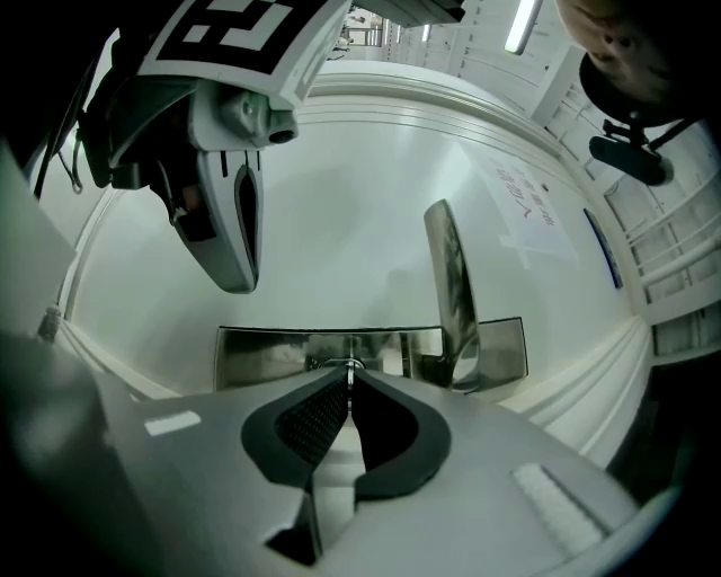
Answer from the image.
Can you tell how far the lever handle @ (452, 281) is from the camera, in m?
0.102
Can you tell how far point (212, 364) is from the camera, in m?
0.130
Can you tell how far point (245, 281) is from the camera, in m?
0.090
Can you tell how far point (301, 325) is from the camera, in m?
0.152
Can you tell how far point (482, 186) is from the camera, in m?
0.237
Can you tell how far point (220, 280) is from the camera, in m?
0.087
